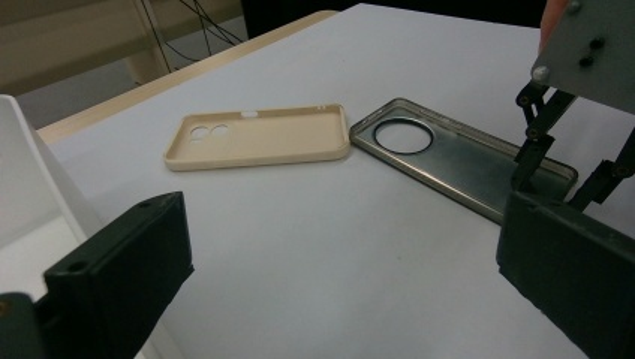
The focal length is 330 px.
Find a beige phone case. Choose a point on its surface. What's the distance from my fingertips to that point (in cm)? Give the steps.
Where the fingertips would meet: pixel (344, 201), depth ≈ 11.4 cm
Beige phone case: pixel (258, 136), depth ≈ 31.8 cm
Ahead = object depth − fingertip depth = 31.8 − 11.4 = 20.4 cm
Right of the fingertips ≈ -6.7 cm
Down from the fingertips ≈ -4.9 cm
Straight-line distance = √(ahead² + right² + down²) = √(20.4² + (-6.7)² + (-4.9)²) = 22.0 cm
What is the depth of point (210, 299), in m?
0.20
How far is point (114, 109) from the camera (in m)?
0.43
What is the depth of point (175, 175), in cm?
28.4
